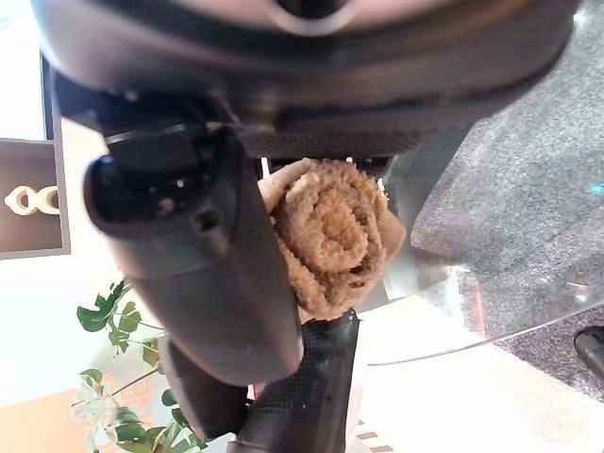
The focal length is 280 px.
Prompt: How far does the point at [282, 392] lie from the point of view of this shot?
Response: 17.3 centimeters

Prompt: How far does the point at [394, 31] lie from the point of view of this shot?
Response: 4.2 centimeters

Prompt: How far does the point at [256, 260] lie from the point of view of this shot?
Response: 6.5 centimeters

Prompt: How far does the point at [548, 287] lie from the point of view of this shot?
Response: 49.0 centimeters

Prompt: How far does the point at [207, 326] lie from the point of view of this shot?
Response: 7.1 centimeters

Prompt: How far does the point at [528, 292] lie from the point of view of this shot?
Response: 51.5 centimeters

